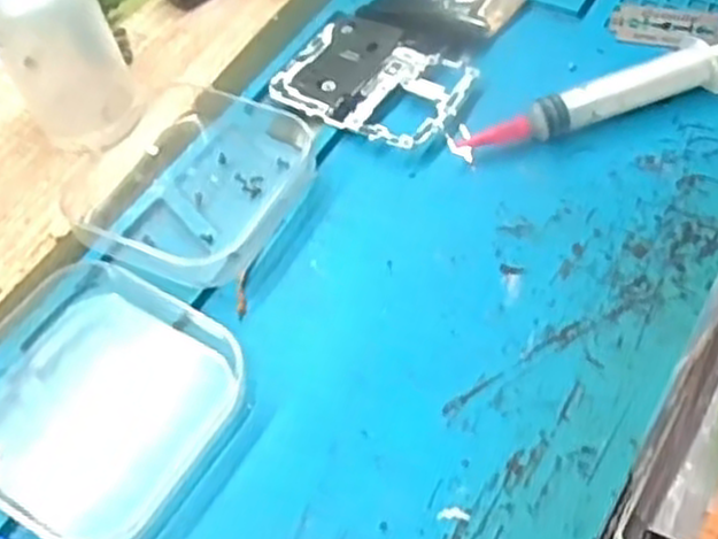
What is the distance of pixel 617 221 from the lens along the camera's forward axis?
0.869 feet

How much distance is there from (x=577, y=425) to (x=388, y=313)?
2.45 inches

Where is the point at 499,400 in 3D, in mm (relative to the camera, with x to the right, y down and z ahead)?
(37, 34, 237)

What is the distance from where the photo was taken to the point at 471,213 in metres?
0.274

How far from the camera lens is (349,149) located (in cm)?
29.2

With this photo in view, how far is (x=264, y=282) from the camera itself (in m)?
0.270

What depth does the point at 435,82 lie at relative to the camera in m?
0.300

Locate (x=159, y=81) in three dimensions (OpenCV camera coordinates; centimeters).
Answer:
(-7.4, -7.1, 33.7)

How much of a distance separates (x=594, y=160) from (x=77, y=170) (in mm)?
175

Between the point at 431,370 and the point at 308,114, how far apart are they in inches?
4.08

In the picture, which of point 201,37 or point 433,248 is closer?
point 433,248

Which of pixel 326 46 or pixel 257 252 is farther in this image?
pixel 326 46

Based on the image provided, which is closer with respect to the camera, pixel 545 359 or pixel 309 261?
pixel 545 359

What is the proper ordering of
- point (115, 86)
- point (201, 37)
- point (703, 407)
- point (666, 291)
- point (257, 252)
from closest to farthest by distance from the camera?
point (703, 407) < point (666, 291) < point (257, 252) < point (115, 86) < point (201, 37)

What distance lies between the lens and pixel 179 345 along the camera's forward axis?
0.837 ft

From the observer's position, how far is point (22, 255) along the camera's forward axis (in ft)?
0.965

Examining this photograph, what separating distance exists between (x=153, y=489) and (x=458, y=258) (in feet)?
0.337

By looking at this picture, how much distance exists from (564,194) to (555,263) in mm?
26

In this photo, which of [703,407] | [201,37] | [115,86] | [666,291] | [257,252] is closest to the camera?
[703,407]

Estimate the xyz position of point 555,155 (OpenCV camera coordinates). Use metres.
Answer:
(0.063, -0.037, 0.281)

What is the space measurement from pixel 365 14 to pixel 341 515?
7.24 inches

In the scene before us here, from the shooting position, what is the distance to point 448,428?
235mm

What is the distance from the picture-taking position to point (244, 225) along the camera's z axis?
0.905 feet
